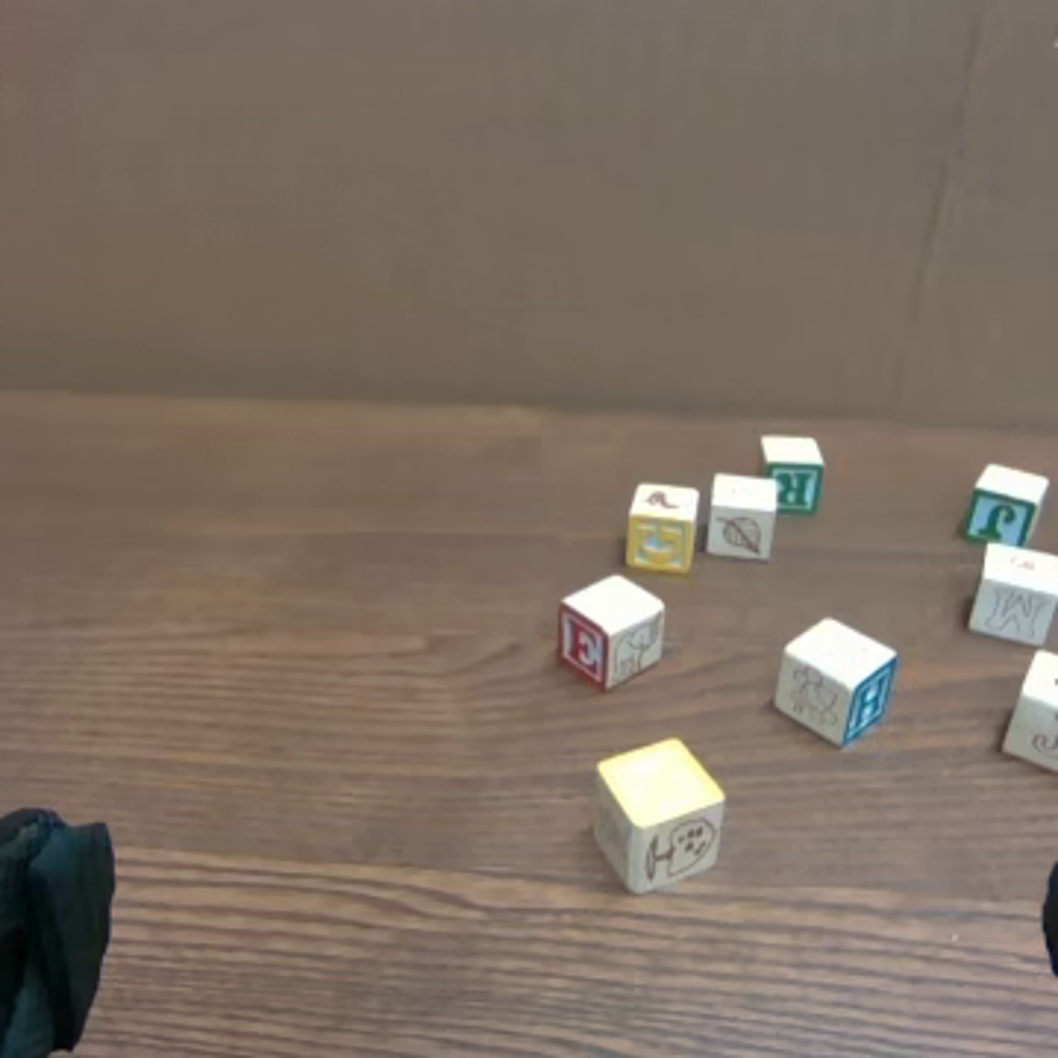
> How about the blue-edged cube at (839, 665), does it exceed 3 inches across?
no
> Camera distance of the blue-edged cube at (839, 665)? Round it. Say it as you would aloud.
thirteen inches
